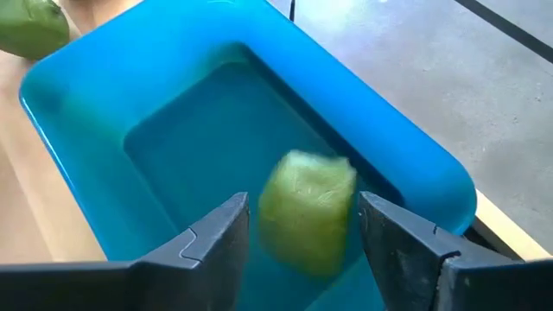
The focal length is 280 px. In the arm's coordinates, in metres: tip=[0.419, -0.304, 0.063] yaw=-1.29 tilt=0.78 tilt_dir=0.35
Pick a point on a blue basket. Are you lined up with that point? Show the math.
Blue basket: at (171, 104)
Going straight down, the gripper lands at: (308, 211)
Error right in the image ≈ -0.095 m
Error up in the image ≈ 0.089 m
Image right, in the arm's axes = (cos(yaw), sin(yaw)) = (cos(-1.29), sin(-1.29)) = (0.277, -0.961)
Image up, in the arm's axes = (-sin(yaw), cos(yaw)) = (0.961, 0.277)
Move = error right × image right + error up × image up = -0.095 × (0.277, -0.961) + 0.089 × (0.961, 0.277) = (0.059, 0.116) m
Target = tip + move = (0.419, -0.304) + (0.059, 0.116) = (0.478, -0.188) m
Distance to move = √(0.059² + 0.116²) = 0.130 m
Lined up (within 0.02 m)? 0.130 ≥ 0.02, so no
